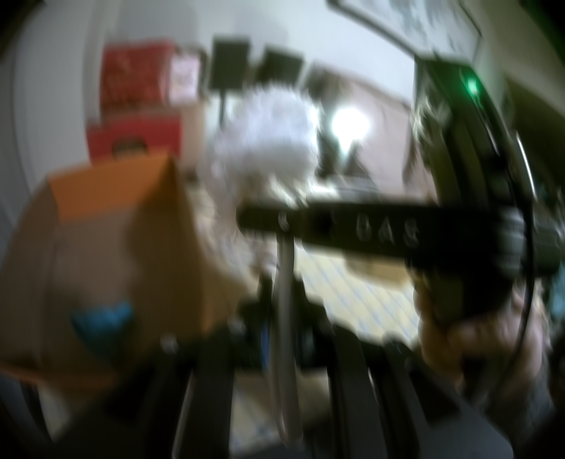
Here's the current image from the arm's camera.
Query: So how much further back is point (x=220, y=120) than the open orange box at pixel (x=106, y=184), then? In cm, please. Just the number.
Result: 55.9
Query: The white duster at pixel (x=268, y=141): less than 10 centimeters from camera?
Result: no
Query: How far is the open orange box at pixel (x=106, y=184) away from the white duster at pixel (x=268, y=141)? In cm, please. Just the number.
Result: 28.3
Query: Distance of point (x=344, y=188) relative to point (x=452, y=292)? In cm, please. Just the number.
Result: 36.2
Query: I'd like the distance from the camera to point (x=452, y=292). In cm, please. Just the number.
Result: 7.1
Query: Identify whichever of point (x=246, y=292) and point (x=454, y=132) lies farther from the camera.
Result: point (x=246, y=292)
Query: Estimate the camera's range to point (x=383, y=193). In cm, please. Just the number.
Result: 37.7
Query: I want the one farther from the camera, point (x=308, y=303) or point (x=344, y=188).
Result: point (x=344, y=188)
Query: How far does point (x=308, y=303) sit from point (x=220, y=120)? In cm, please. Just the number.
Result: 91.0
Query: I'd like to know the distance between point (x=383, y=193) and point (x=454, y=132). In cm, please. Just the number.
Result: 33.8
